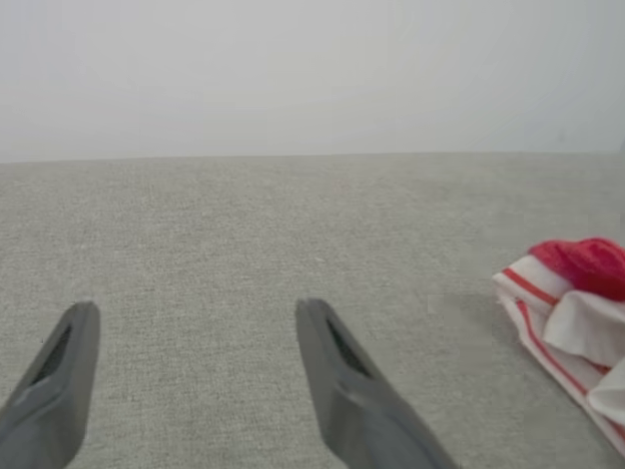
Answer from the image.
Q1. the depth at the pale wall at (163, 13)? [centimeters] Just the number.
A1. 49.0

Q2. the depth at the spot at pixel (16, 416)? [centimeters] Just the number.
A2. 6.6

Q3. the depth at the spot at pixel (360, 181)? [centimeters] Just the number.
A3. 38.5

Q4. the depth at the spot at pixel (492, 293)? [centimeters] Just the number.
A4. 28.4

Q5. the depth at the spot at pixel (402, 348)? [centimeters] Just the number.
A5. 23.9

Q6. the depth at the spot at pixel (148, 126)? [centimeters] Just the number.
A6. 54.8

